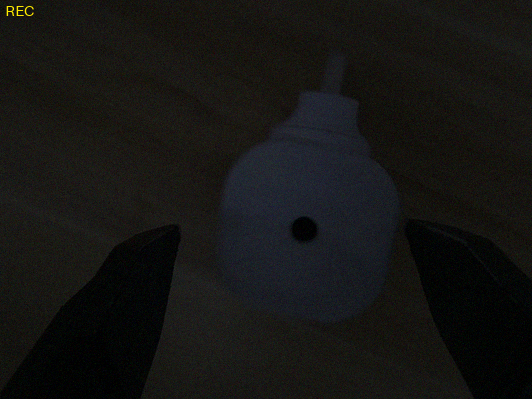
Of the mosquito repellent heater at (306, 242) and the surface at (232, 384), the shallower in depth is the mosquito repellent heater at (306, 242).
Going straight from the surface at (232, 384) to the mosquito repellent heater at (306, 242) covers 10.2 cm.
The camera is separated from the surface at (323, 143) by 9.6 cm.
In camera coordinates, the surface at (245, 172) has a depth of 9.8 cm.
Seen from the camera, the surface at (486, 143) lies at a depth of 13.2 cm.
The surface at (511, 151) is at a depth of 13.1 cm.
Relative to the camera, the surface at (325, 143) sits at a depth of 9.6 cm.
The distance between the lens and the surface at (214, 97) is 13.7 cm.
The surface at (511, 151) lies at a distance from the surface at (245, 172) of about 11.2 cm.
